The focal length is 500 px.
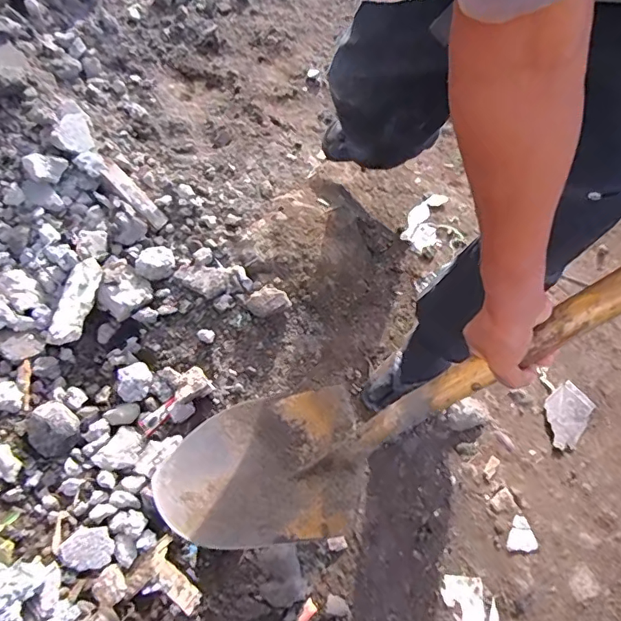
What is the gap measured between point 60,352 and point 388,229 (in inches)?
26.49

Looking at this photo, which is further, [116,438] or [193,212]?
[193,212]

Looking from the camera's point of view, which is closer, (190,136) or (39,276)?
(39,276)

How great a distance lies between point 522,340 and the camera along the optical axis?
1.570ft

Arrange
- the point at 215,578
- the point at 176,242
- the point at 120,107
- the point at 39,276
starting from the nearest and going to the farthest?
the point at 215,578 < the point at 39,276 < the point at 176,242 < the point at 120,107

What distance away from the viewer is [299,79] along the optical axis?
4.040 ft

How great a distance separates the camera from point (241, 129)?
1113mm

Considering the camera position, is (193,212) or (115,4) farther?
(115,4)

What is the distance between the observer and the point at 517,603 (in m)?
0.789

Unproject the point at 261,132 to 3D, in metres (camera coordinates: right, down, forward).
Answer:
(-0.110, -0.400, 1.124)

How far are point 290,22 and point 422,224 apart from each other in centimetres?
68.3

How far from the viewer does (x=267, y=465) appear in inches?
27.96

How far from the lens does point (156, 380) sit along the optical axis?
866 millimetres

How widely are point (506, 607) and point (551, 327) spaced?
54.7cm

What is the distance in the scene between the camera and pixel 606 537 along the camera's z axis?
33.26 inches

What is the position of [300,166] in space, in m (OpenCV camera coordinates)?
(-0.022, -0.314, 1.093)

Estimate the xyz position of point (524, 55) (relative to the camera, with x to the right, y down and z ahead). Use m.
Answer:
(0.122, -0.145, 0.286)

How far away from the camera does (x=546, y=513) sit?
0.860 m

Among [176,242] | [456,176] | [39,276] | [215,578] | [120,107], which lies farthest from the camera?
[456,176]

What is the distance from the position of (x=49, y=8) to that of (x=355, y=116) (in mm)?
774

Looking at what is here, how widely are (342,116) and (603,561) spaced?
2.710 feet

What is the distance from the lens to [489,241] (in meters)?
0.402

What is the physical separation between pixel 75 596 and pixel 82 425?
0.239m
